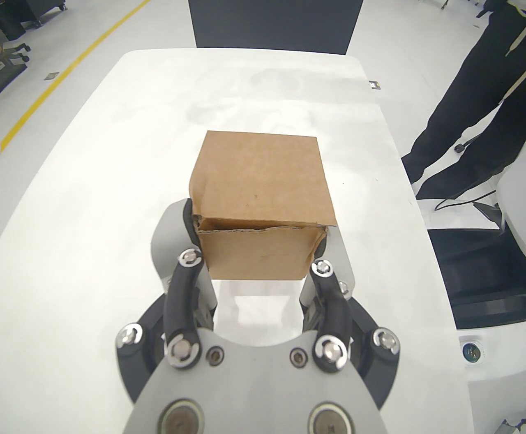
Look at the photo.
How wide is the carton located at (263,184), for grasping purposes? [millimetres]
about 75 millimetres
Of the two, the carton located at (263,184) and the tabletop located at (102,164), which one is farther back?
the tabletop
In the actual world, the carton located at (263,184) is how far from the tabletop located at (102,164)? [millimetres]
about 325 millimetres
